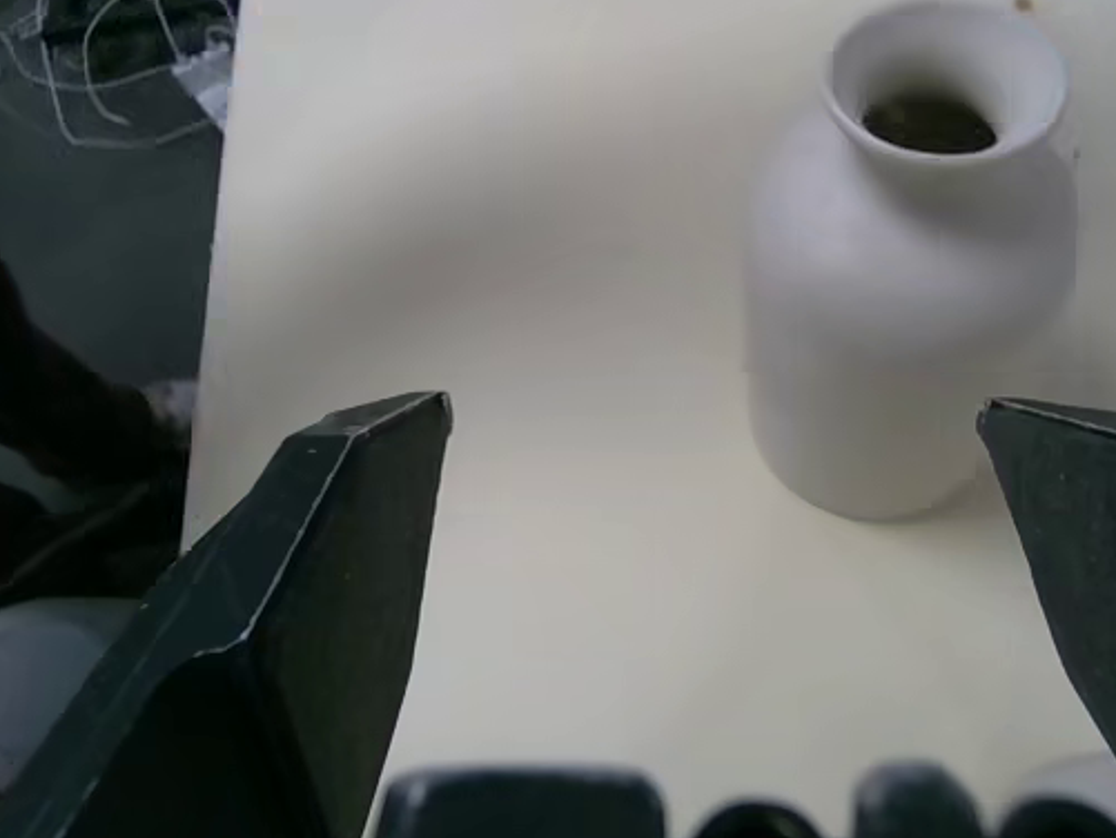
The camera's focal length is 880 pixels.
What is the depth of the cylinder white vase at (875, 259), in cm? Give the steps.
Physical size ≈ 7.6 cm
Edge pixels: (747, 259), (1074, 259)
Size in pixels = 1074 − 747 = 327 px
Distance from the camera = focal length × physical size / size in pixels = 880 × 7.6 / 327 = 20.5 cm
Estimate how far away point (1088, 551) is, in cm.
8.3
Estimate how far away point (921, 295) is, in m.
0.191
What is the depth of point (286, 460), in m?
0.073
